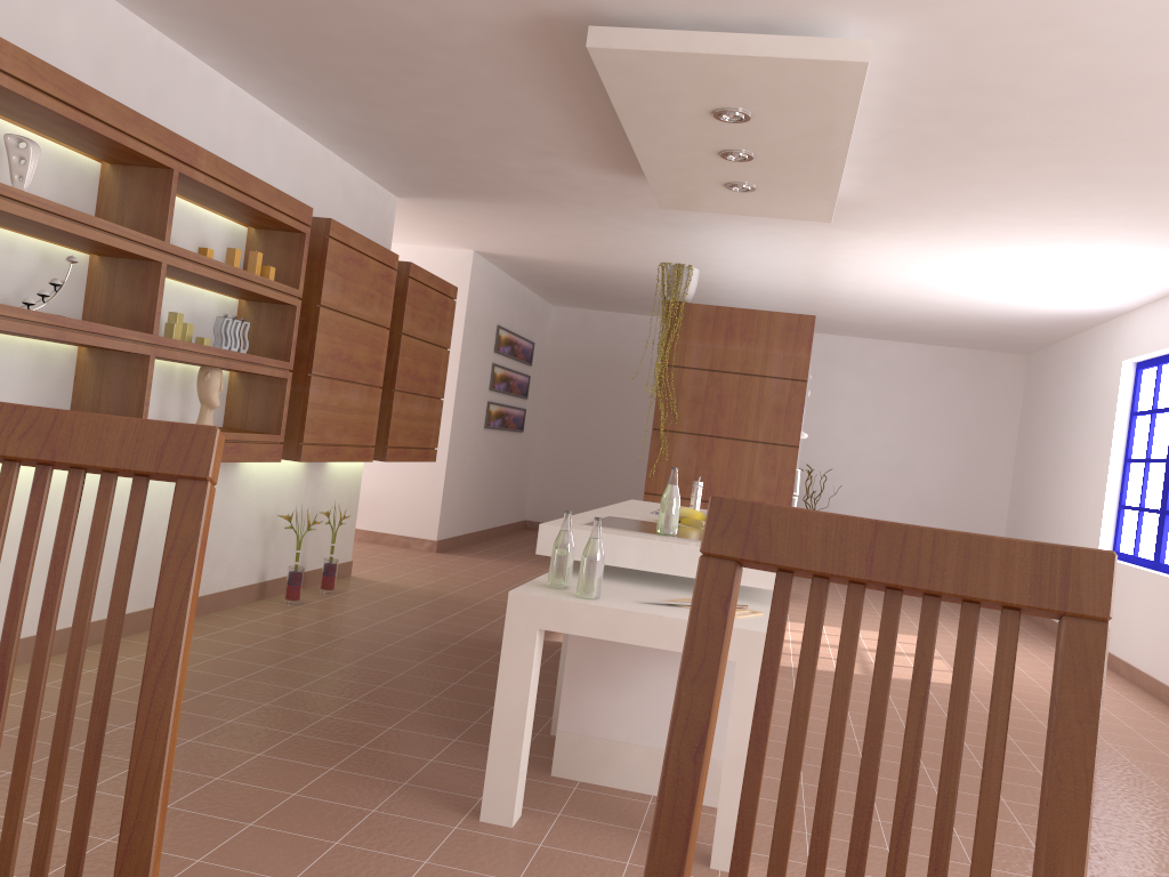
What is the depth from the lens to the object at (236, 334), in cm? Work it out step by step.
Edges: (236, 317), (235, 351)
Physical span across the line of sight ~ 15.0 cm
Apparent span = sqrt((236 - 235)**2 + (351 - 317)**2) = 34 px
Focal length ~ 1010 px
Depth = focal length * physical span / apparent span = 1010 * 15.0 / 34 = 445.6 cm
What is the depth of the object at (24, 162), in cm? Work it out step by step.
Edges: (15, 134), (25, 190)
Physical span across the line of sight ~ 17.8 cm
Apparent span = sqrt((25 - 15)**2 + (190 - 134)**2) = 57 px
Depth = focal length * physical span / apparent span = 1010 * 17.8 / 57 = 315.4 cm
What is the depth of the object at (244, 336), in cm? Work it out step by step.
Edges: (245, 320), (243, 353)
Physical span across the line of sight ~ 14.9 cm
Apparent span = sqrt((245 - 243)**2 + (353 - 320)**2) = 33 px
Depth = focal length * physical span / apparent span = 1010 * 14.9 / 33 = 456.0 cm
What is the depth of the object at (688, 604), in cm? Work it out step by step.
Edges: (652, 603), (748, 607)
Physical span across the line of sight ~ 27.9 cm
Apparent span = sqrt((748 - 652)**2 + (607 - 603)**2) = 96 px
Depth = focal length * physical span / apparent span = 1010 * 27.9 / 96 = 293.5 cm
